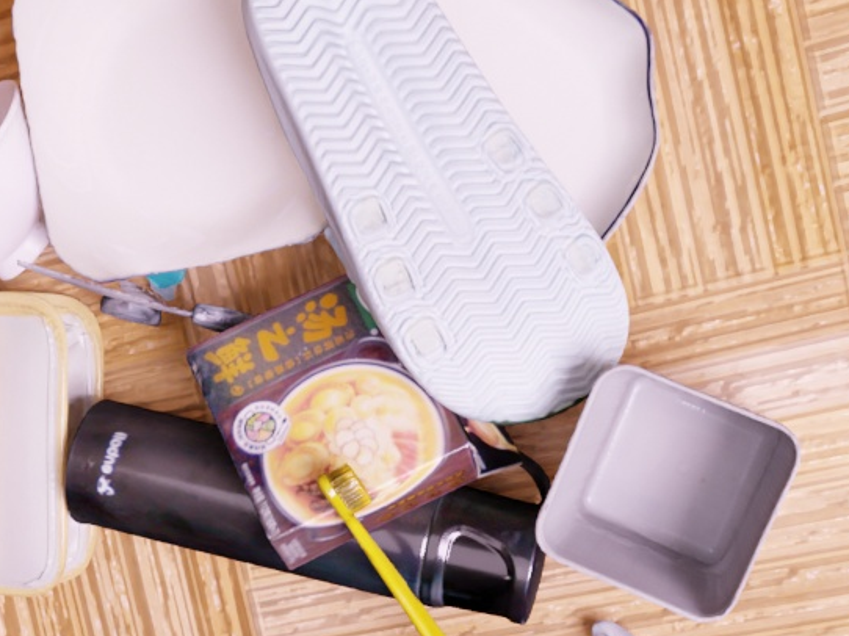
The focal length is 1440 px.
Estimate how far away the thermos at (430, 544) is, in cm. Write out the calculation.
Edges: (66, 450), (544, 566)
Real size across the view ≈ 25.2 cm
Apparent size = √((544 - 66)² + (566 - 450)²) = 492 px
Depth = focal length × real size / apparent size = 1440 × 25.2 / 492 = 73.8 cm
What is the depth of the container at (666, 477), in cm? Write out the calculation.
Edges: (565, 450), (765, 537)
Real size across the view ≈ 9.9 cm
Apparent size = √((765 - 565)² + (537 - 450)²) = 218 px
Depth = focal length × real size / apparent size = 1440 × 9.9 / 218 = 65.4 cm
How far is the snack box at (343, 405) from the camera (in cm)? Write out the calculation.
Edges: (283, 562), (523, 453)
Real size across the view ≈ 12.7 cm
Apparent size = √((523 - 283)² + (562 - 453)²) = 264 px
Depth = focal length × real size / apparent size = 1440 × 12.7 / 264 = 69.3 cm
